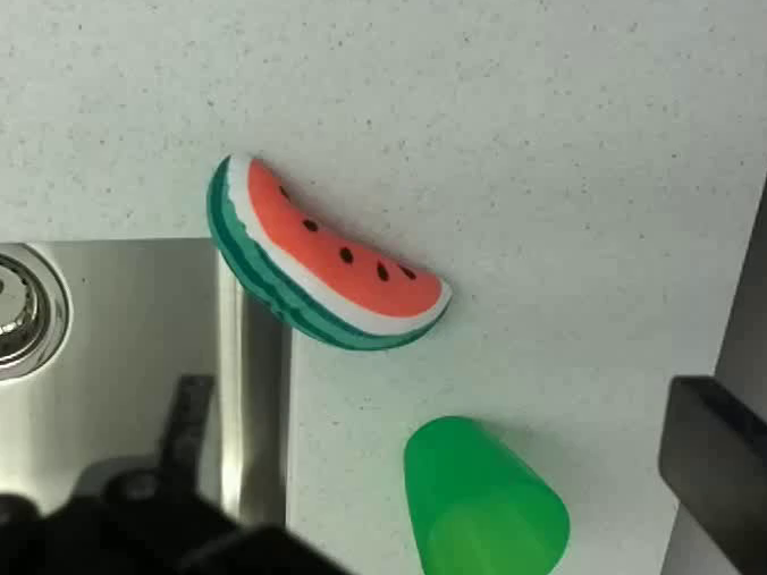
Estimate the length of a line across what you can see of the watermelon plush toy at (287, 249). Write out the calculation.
Physical size ≈ 12.1 cm
Edge pixels: (207, 198), (420, 336)
Size in the image = √((420 - 207)² + (336 - 198)²) = 254 px
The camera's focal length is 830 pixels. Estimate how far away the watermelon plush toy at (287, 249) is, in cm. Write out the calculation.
Depth = focal length × physical size / size in the image = 830 × 12.1 / 254 = 39.5 cm
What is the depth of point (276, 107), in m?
0.390
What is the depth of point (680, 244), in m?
0.449
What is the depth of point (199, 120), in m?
0.388
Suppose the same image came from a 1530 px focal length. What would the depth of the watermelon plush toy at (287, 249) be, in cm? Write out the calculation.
Depth = focal length × physical size / size in the image = 1530 × 12.1 / 254 = 72.9 cm
